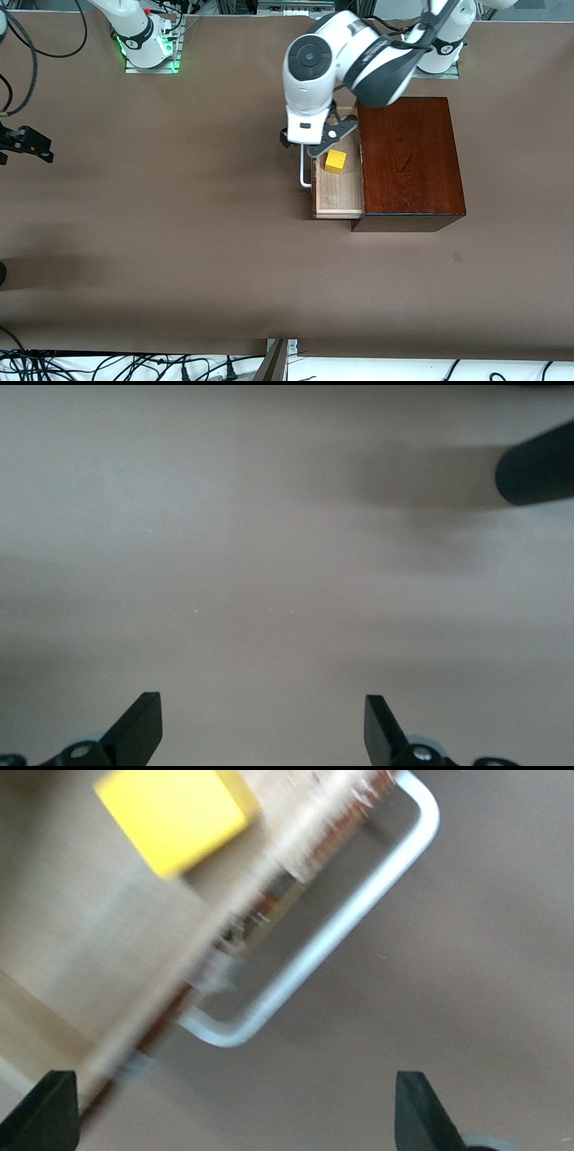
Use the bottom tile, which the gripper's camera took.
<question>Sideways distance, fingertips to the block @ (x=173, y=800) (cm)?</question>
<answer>left: 3.2</answer>
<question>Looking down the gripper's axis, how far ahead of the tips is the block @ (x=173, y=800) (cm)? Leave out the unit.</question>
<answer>7.6</answer>
